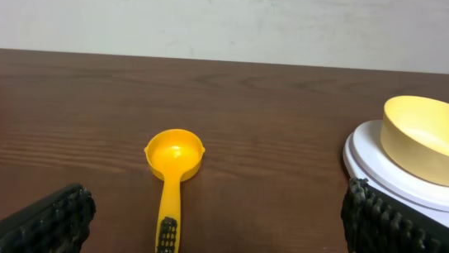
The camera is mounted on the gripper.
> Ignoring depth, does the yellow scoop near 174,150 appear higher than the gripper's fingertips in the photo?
yes
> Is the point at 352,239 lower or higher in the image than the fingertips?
lower
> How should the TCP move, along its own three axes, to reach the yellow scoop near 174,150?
0.055 m to the left, 0.123 m down, 0.200 m forward
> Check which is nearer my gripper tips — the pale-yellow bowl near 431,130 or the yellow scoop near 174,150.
the yellow scoop
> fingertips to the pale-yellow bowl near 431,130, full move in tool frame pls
0.261 m to the right, 0.101 m down, 0.210 m forward
